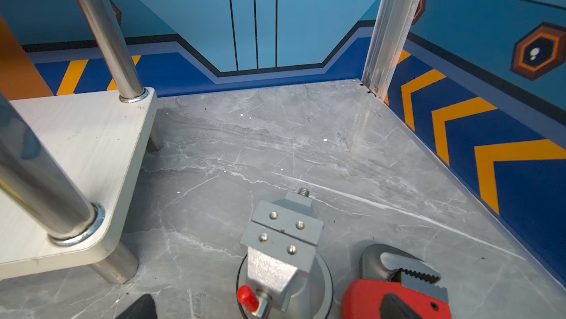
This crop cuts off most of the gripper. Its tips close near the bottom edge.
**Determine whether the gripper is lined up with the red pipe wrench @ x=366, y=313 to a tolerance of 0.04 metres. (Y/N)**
N.

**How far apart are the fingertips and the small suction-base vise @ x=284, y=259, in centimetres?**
The small suction-base vise @ x=284, y=259 is 2.0 centimetres away.

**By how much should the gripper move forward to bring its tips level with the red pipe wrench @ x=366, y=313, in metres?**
Looks like 0.030 metres.

